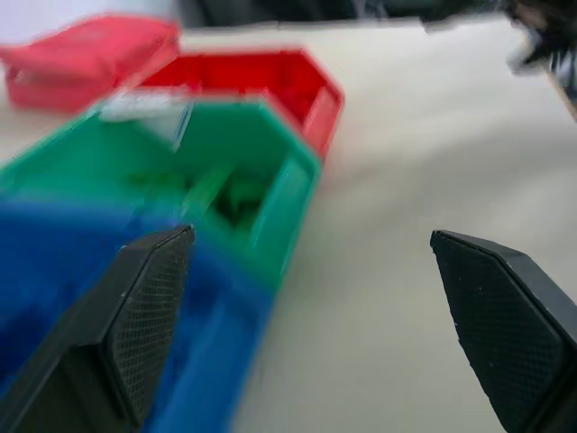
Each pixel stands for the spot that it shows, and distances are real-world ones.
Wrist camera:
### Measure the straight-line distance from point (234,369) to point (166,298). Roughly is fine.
97 mm

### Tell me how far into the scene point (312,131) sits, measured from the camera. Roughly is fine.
273 mm

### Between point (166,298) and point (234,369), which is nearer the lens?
Point (166,298)

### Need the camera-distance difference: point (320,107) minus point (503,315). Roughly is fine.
234 mm

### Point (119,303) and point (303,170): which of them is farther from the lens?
Point (303,170)

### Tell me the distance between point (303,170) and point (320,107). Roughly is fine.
78 mm

